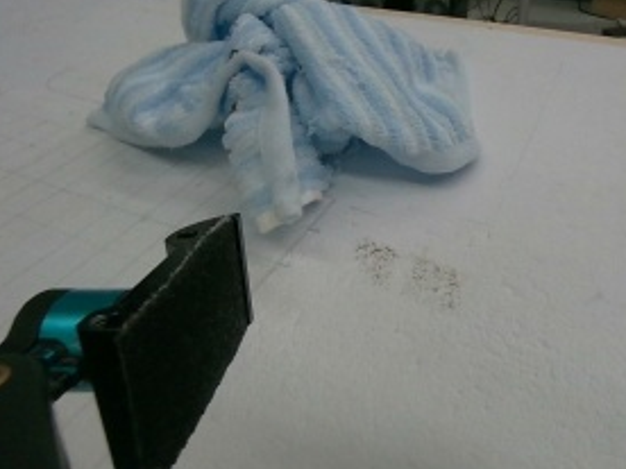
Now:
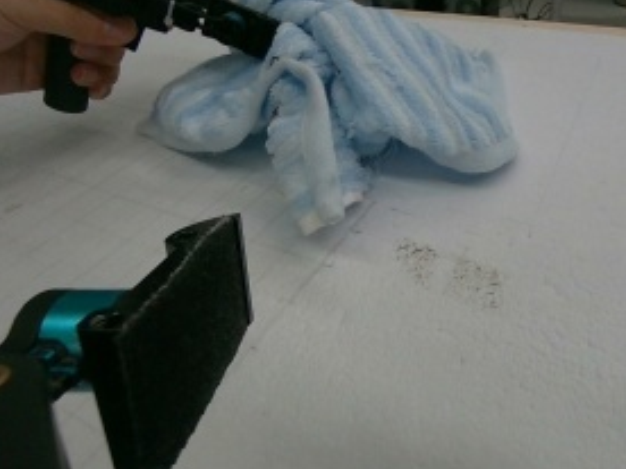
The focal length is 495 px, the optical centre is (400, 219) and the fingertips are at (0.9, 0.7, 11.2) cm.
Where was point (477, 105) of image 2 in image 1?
[440, 105]
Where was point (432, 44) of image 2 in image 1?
[395, 42]
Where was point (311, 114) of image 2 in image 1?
[271, 110]
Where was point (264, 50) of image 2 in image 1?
[223, 43]
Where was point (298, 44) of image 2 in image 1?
[259, 37]
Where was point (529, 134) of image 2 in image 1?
[491, 136]
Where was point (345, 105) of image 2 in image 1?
[306, 101]
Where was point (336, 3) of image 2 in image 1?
out of view
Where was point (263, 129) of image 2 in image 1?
[221, 124]
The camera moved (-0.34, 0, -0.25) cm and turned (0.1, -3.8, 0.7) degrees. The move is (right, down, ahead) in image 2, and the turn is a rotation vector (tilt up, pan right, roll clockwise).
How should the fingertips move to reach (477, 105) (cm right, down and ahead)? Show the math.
Match in image 1: (440, 105)
Lens distortion: small
Without the rotation = (440, 105) rotated by (-0.1, 3.8, -0.7) degrees = (472, 104)
Shift in x = 472 - 477 = -5 px, too small to triangulate
Depth by eye ≈ 25.7 cm
Right of the camera = (x - centre x) * depth / focal length = (477 - 400) * 25.7 / 495 = 4.0 cm
Down from the camera = (y - centre y) * depth / focal length = (105 - 219) * 25.7 / 495 = -5.9 cm
Offset = (right, down, depth) - fingertips = (4.0, -5.9, 25.7) - (0.9, 0.7, 11.2) = (3.1, -6.6, 14.5) cm
If I closed now, would that point be between the fingertips? no
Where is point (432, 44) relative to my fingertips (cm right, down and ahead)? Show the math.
Match in image 1: (395, 42)
Lens distortion: small
Without the rotation = (395, 42) rotated by (-0.1, 3.8, -0.7) degrees = (426, 43)
Shift in x = 426 - 432 = -6 px, too small to triangulate
Depth by eye ≈ 27.2 cm
Right of the camera = (x - centre x) * depth / focal length = (432 - 400) * 27.2 / 495 = 1.8 cm
Down from the camera = (y - centre y) * depth / focal length = (44 - 219) * 27.2 / 495 = -9.6 cm
Offset = (right, down, depth) - fingertips = (1.8, -9.6, 27.2) - (0.9, 0.7, 11.2) = (0.9, -10.3, 16.0) cm
If I closed now, would that point be between the fingertips? no
